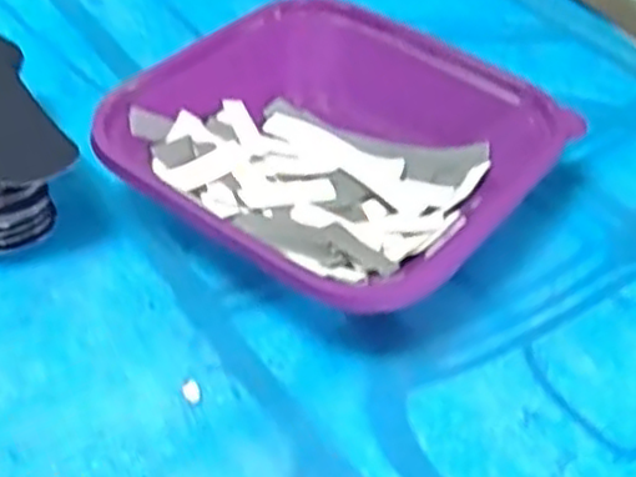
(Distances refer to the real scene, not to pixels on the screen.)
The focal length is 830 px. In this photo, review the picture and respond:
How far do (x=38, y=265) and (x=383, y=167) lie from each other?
17.5 cm

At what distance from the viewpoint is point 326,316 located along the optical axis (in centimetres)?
36.3

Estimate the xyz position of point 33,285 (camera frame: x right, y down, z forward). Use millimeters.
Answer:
(-123, 20, 358)

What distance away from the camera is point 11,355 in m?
0.33

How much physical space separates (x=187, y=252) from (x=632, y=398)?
0.667 ft

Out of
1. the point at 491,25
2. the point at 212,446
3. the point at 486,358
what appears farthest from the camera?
the point at 491,25

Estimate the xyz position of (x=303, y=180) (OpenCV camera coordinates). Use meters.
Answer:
(-0.007, -0.029, 0.413)

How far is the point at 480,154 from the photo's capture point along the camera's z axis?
427 mm

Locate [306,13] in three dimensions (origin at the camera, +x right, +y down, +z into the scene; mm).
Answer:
(-7, -129, 472)

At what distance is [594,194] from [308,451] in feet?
0.72

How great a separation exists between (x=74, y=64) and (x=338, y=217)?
20.1 centimetres

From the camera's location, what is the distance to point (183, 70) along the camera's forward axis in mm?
428

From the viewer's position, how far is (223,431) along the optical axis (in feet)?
1.04

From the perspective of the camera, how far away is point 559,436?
32.8 centimetres

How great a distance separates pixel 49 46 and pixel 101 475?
28.9cm

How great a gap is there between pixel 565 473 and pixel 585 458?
0.01 m

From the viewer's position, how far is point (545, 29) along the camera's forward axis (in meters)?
0.56

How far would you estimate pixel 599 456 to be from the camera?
12.72 inches

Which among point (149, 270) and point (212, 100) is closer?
point (149, 270)

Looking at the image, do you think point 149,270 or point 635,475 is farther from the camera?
point 149,270

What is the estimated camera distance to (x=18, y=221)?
1.176 feet

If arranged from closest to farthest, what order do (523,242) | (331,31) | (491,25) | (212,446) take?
(212,446) → (523,242) → (331,31) → (491,25)
